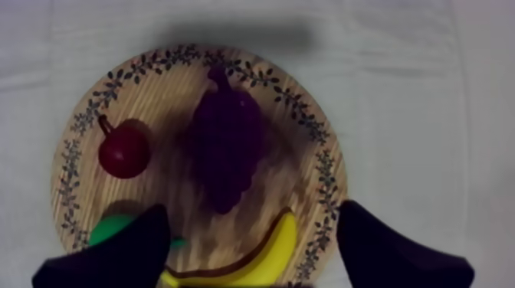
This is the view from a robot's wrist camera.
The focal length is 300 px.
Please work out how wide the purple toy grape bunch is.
69 millimetres.
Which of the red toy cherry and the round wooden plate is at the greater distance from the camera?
The round wooden plate.
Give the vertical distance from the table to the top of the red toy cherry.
42 millimetres.
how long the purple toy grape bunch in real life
101 millimetres.
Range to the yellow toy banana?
271 millimetres.
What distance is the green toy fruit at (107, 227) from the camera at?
220 millimetres.
